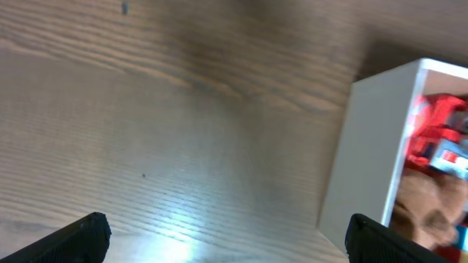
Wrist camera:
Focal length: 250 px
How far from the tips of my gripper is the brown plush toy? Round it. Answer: 23 cm.
